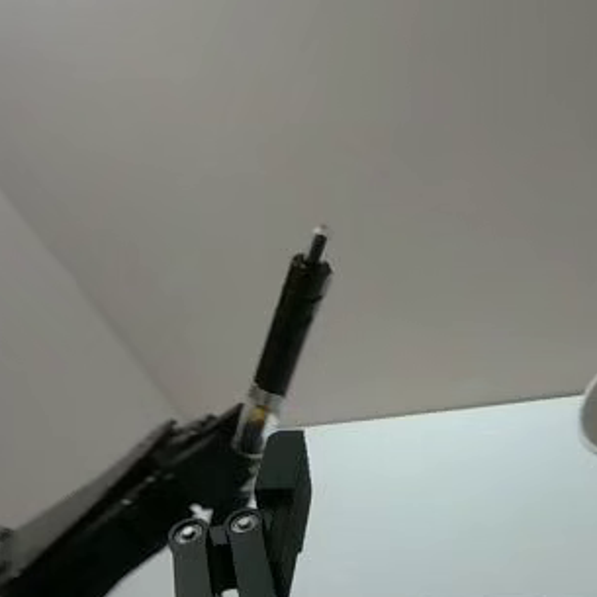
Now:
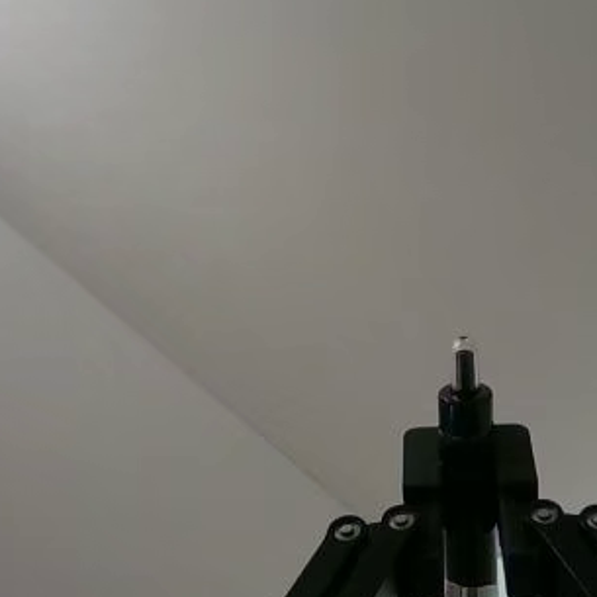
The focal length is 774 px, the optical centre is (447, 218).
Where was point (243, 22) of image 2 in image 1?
out of view
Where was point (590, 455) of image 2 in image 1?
[377, 358]
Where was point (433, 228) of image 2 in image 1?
[302, 126]
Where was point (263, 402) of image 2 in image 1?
[77, 238]
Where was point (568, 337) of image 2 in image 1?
[391, 254]
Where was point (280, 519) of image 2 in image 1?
[70, 351]
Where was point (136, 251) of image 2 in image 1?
out of view
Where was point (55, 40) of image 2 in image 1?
out of view
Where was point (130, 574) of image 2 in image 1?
out of view
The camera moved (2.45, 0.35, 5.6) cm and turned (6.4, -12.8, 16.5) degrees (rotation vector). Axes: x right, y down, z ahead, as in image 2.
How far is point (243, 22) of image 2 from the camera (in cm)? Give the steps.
In image 1: out of view, so can't triangulate
Estimated depth ≈ 47.3 cm
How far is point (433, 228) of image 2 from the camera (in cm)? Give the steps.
In image 1: (302, 126)
Lens distortion: small
Corrected for the turn = (302, 126) rotated by (-6.4, 12.8, -16.5) degrees = (467, 232)
Shift in x = 467 - 433 = 34 px
Pixels from centre = 467 - 447 = 20 px
Depth = (focal length × move right - pixels from centre × move ahead) / shift = (774 × 2.45 - 20 × 5.6) / 34 = (1896.3 - 112) / 34 = 1784.3 / 34 = 52.5 cm
